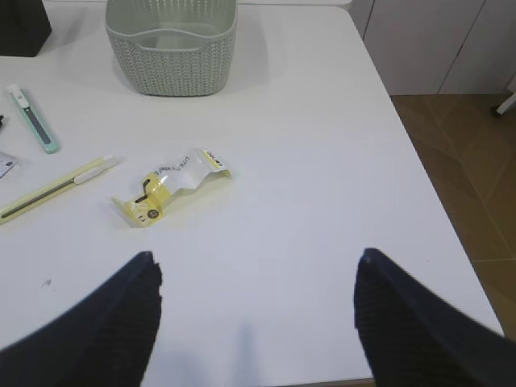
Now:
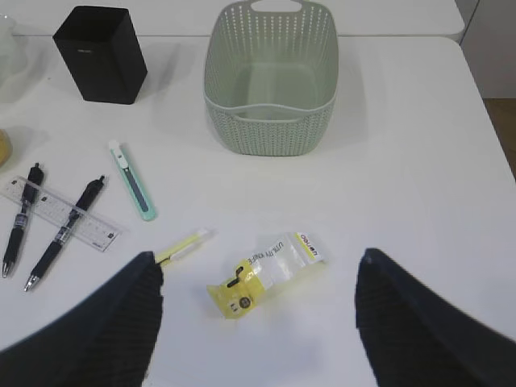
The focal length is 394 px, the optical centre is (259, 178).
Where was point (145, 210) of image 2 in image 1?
[47, 142]
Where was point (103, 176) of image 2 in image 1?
[2, 116]
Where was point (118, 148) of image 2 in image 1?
[18, 91]
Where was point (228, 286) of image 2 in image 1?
[136, 202]
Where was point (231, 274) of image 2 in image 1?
[140, 192]
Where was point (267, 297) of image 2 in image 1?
[175, 207]
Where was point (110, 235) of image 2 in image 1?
[9, 164]
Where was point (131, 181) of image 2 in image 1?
[33, 119]
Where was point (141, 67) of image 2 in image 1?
[45, 23]
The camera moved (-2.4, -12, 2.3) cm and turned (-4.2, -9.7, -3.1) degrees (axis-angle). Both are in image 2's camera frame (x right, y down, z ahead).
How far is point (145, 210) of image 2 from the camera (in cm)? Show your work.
In image 1: (47, 142)
Lens distortion: small
With the camera's turn undone = (47, 142) rotated by (4.2, 9.7, 3.1) degrees = (128, 107)
Disparity in y = 107 − 210 = -103 px
Pixels from centre = 107 − 178 = -71 px
Depth = (focal length × move down − pixels from centre × move ahead) / disparity = (394 × (-12) − (-71) × 2.3) / (-103) = (-4728 − (-163.3)) / (-103) = -4564.7 / (-103) = 44.3 cm
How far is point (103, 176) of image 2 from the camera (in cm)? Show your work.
In image 1: (2, 116)
Lens distortion: small
With the camera's turn undone = (2, 116) rotated by (4.2, 9.7, 3.1) degrees = (90, 82)
Disparity in y = 82 − 176 = -94 px
Pixels from centre = 82 − 178 = -96 px
Depth = (focal length × move down − pixels from centre × move ahead) / disparity = (394 × (-12) − (-96) × 2.3) / (-94) = (-4728 − (-220.8)) / (-94) = -4507.2 / (-94) = 47.9 cm
